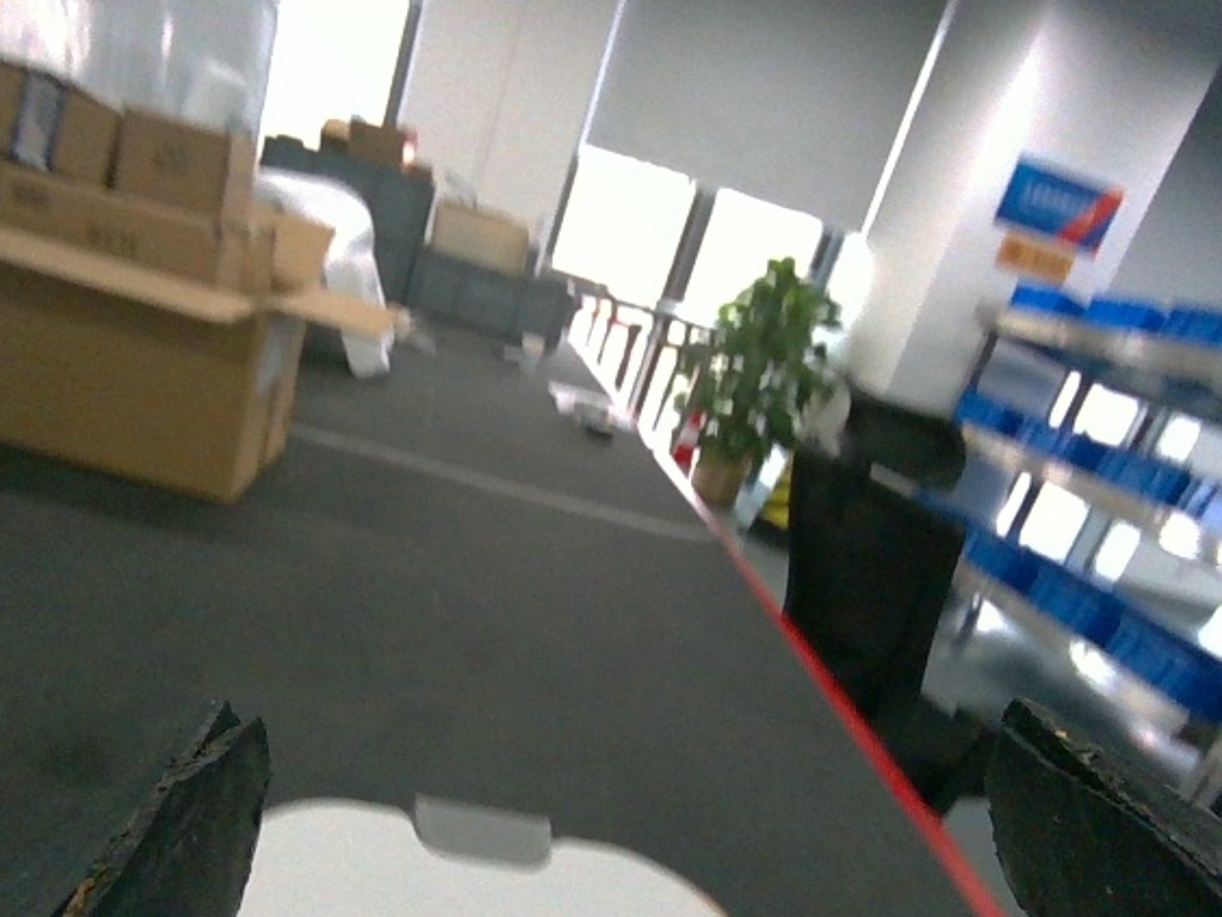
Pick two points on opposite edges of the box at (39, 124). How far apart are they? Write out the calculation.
True size: about 11.0 cm
Edges: (27, 162), (56, 76)
Size in pixels = sqrt((56 - 27)^2 + (162 - 76)^2) = 91 px
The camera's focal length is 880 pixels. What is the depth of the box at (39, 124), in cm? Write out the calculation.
Depth = focal length * true size / size in pixels = 880 * 11.0 / 91 = 106.4 cm
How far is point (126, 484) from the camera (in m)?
1.034
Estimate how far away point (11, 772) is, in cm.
58.1
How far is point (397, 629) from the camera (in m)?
0.912
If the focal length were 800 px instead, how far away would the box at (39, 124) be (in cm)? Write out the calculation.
Depth = focal length * true size / size in pixels = 800 * 11.0 / 91 = 96.7 cm
